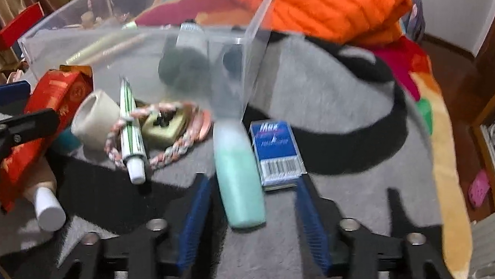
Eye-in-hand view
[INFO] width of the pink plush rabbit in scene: Pink plush rabbit not found
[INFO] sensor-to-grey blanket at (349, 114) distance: 179 mm
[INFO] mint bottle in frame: Yes
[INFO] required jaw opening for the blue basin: Can't see any blue basin
